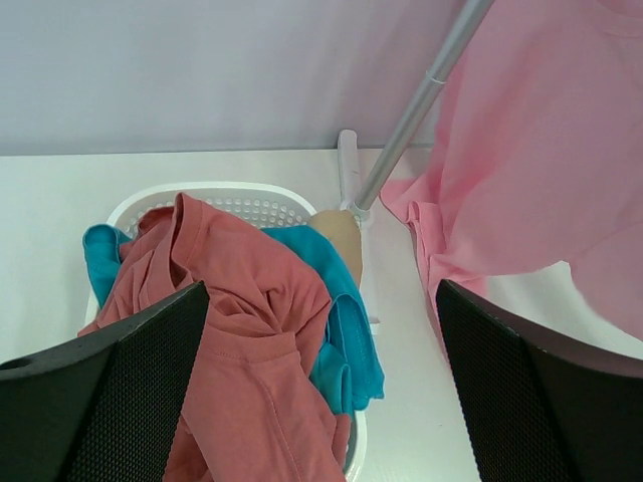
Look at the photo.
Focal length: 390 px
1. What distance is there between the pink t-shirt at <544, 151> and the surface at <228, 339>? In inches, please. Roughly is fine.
14
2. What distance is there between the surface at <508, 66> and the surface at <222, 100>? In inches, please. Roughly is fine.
15
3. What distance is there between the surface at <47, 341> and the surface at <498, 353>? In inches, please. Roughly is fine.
18
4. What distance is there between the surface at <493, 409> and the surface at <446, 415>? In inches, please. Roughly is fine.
15
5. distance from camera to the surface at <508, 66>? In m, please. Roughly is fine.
0.41
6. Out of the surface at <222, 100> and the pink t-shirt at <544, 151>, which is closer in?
pink t-shirt at <544, 151>
